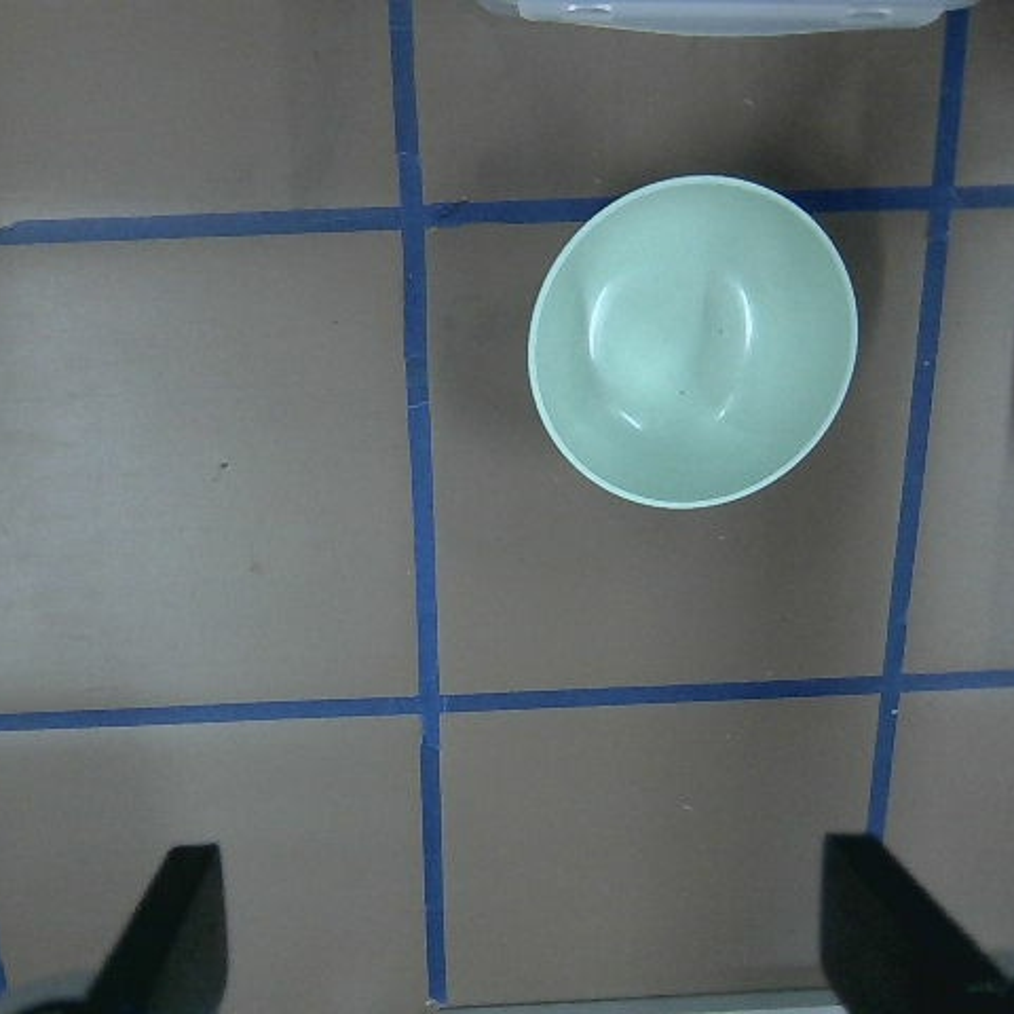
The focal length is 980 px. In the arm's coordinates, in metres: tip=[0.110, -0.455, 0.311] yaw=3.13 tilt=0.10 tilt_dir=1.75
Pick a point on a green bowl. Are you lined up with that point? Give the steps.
Green bowl: at (696, 326)
Going straight down, the gripper lands at: (455, 486)
Error right in the picture ≈ 0.112 m
Error up in the picture ≈ 0.073 m
Picture right, in the arm's axes = (cos(yaw), sin(yaw)) = (cos(3.13), sin(3.13)) = (-1.000, 0.012)
Picture up, in the arm's axes = (-sin(yaw), cos(yaw)) = (-0.012, -1.000)
Move = error right * picture right + error up * picture up = 0.112 * (-1.000, 0.012) + 0.073 * (-0.012, -1.000) = (-0.113, -0.072) m
New position = tip + move = (0.110, -0.455) + (-0.113, -0.072) = (-0.003, -0.527) m
Distance to move = sqrt((-0.113)^2 + (-0.072)^2) = 0.134 m
Lined up (within 0.02 m)? 0.134 >= 0.02, so no
